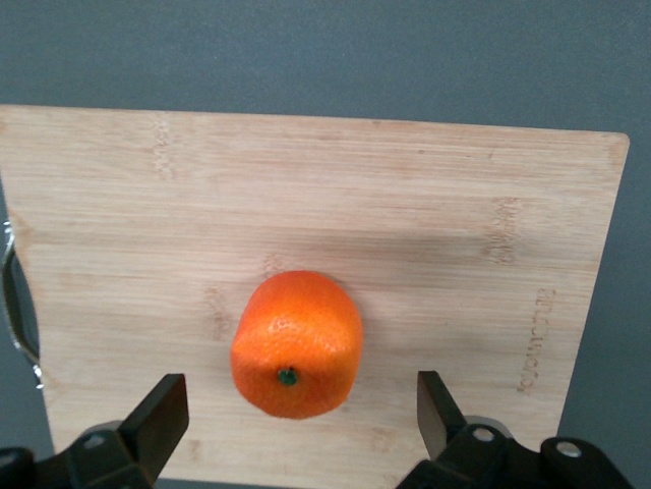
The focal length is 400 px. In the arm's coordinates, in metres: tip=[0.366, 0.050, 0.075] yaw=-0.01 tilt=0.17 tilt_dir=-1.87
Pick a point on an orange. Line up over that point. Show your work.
Orange: pixel (297, 343)
Going straight down, the gripper lands at: (307, 379)
Error right in the image ≈ -0.003 m
Error up in the image ≈ 0.017 m
Image right, in the arm's axes = (cos(yaw), sin(yaw)) = (cos(-0.01), sin(-0.01)) = (1.000, -0.010)
Image up, in the arm's axes = (-sin(yaw), cos(yaw)) = (0.010, 1.000)
Move = error right × image right + error up × image up = -0.003 × (1.000, -0.010) + 0.017 × (0.010, 1.000) = (-0.003, 0.017) m
Goal = tip + move = (0.366, 0.050) + (-0.003, 0.017) = (0.363, 0.067) m
Length of the move = √((-0.003)² + 0.017²) = 0.017 m
Lined up before the move (within 0.02 m)? 0.017 < 0.02, so yes
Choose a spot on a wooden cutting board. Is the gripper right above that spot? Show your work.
Wooden cutting board: pixel (462, 233)
Going straight down, the gripper lands at: (307, 379)
Error right in the image ≈ 0.080 m
Error up in the image ≈ 0.055 m
Image right, in the arm's axes = (cos(yaw), sin(yaw)) = (cos(-0.01), sin(-0.01)) = (1.000, -0.010)
Image up, in the arm's axes = (-sin(yaw), cos(yaw)) = (0.010, 1.000)
Move = error right × image right + error up × image up = 0.080 × (1.000, -0.010) + 0.055 × (0.010, 1.000) = (0.081, 0.054) m
Goal = tip + move = (0.366, 0.050) + (0.081, 0.054) = (0.447, 0.104) m
Length of the move = √(0.081² + 0.054²) = 0.097 m
Lined up (within 0.02 m)? 0.097 ≥ 0.02, so no
